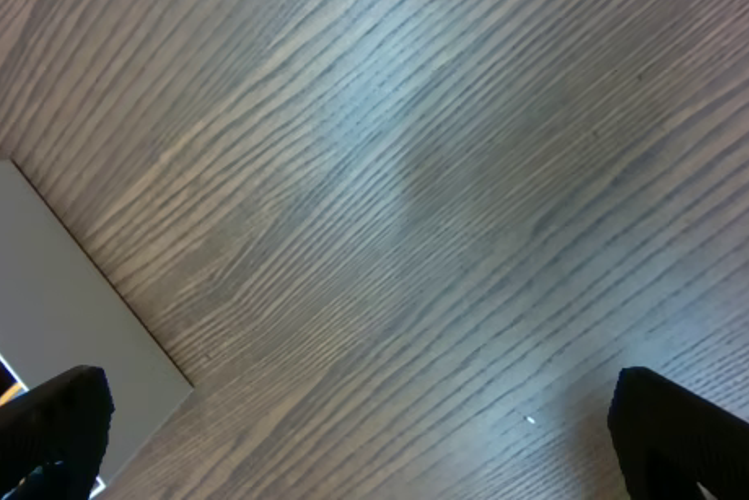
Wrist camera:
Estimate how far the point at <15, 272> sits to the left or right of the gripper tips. 18.6 centimeters left
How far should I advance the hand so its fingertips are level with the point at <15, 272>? 17.3 centimeters
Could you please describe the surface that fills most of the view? It is a brownish-grey surface with a striped wood-grain pattern.
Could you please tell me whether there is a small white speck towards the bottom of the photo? Yes, there is a small white speck near the bottom, to the right of the middle.
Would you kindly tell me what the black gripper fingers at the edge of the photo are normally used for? They are normally used for grasping and holding objects.
